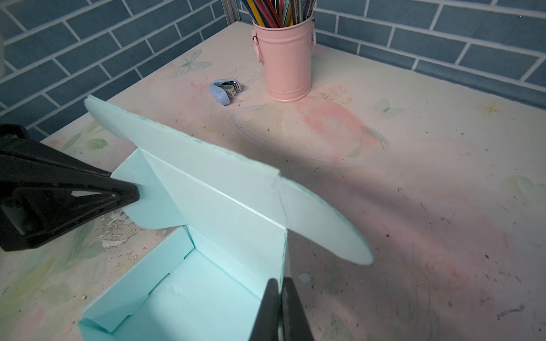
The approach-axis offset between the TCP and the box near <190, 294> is 76 mm.
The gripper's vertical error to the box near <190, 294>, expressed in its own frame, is 117 mm down.
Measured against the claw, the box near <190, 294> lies left.
